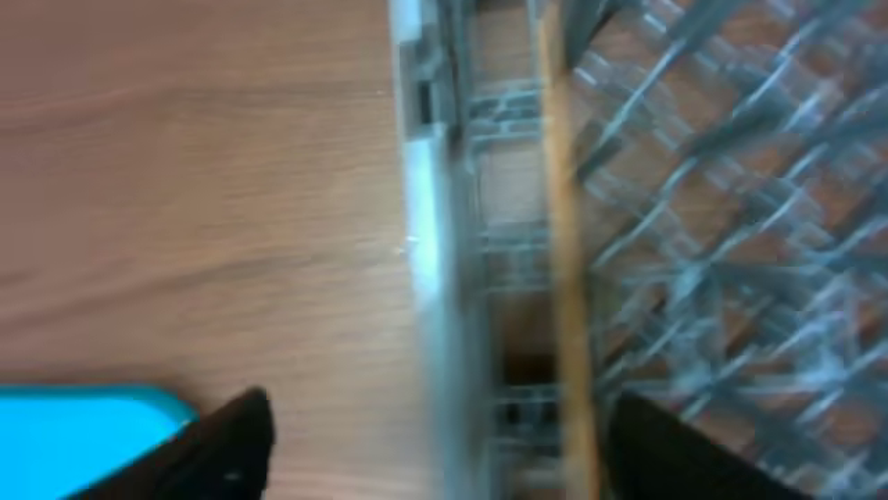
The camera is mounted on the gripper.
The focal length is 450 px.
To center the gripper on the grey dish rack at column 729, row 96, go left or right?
Right, no doubt.
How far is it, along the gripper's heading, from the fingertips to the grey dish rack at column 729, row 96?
149 mm or so.
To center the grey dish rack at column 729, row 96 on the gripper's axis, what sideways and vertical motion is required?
You'd move 135 mm to the right and 49 mm up.
